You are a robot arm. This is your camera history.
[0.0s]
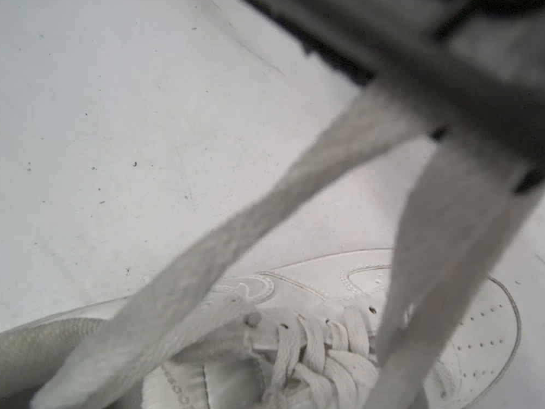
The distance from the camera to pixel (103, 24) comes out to 31 cm.
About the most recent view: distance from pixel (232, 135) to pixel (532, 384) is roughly 26 cm
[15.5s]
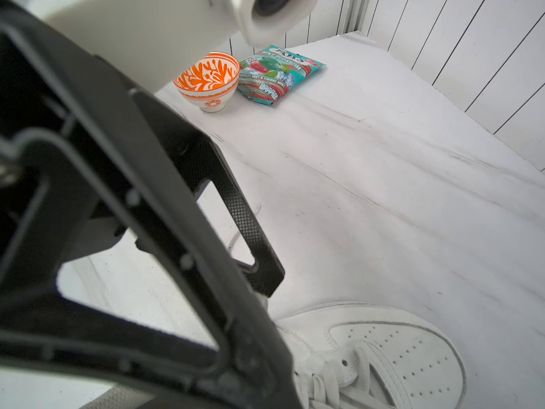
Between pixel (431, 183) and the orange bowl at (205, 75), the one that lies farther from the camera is the orange bowl at (205, 75).
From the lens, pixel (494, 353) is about 23 cm away.
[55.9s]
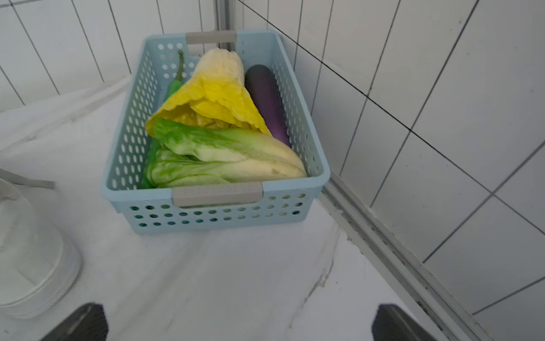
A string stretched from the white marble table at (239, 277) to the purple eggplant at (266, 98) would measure 23 cm.
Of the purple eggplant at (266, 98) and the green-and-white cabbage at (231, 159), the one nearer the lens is the green-and-white cabbage.
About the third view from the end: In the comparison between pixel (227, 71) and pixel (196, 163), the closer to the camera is pixel (196, 163).
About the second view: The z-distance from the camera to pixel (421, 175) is 33 cm.
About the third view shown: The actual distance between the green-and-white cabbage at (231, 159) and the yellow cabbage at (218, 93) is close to 8 cm.
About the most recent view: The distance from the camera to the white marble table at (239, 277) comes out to 28 cm.
